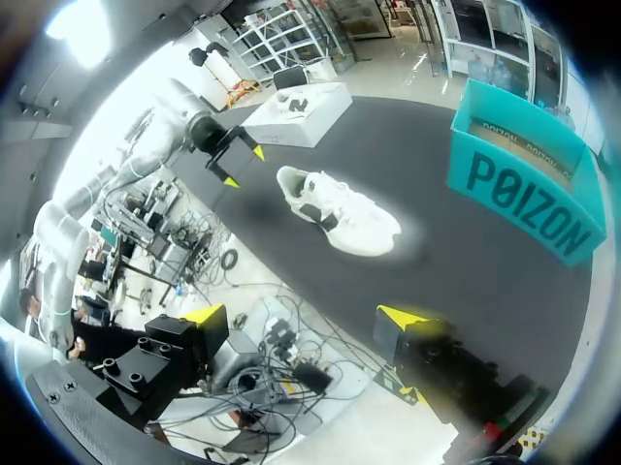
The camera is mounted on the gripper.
(1) How far is the sneaker at pixel <341, 210> to point <261, 365>? [centimetres]
Solution: ~104.8 centimetres.
(2) What's the difference between how far point <261, 365> is and how far point <398, 205> is from the camera? [centimetres]
Solution: ~57.3 centimetres.
(3) Tell me whether point <212, 295> is closer to the camera than point <389, 168>. (Y/N)
Solution: N.
(4) Which is closer to the camera if you compare point <133, 198> and the sneaker at pixel <341, 210>?
Solution: The sneaker at pixel <341, 210>.
(5) Give me the depth of point <323, 126>. [centimetres]
Solution: ~61.0 centimetres.
